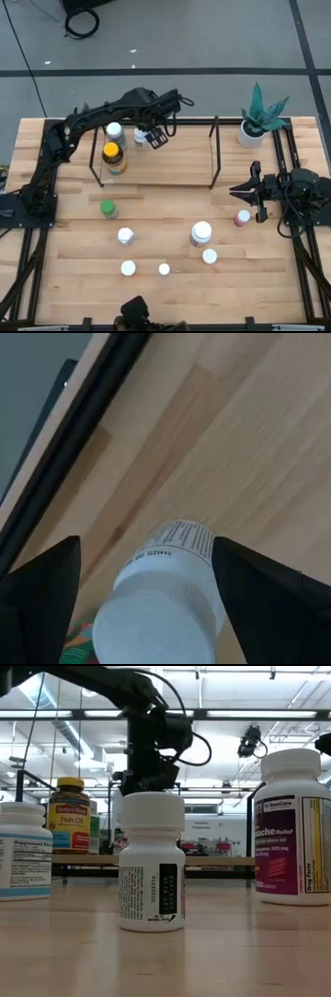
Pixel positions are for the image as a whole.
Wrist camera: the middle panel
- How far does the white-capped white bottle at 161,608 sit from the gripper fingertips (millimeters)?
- The white-capped white bottle at 161,608 is 20 mm away.
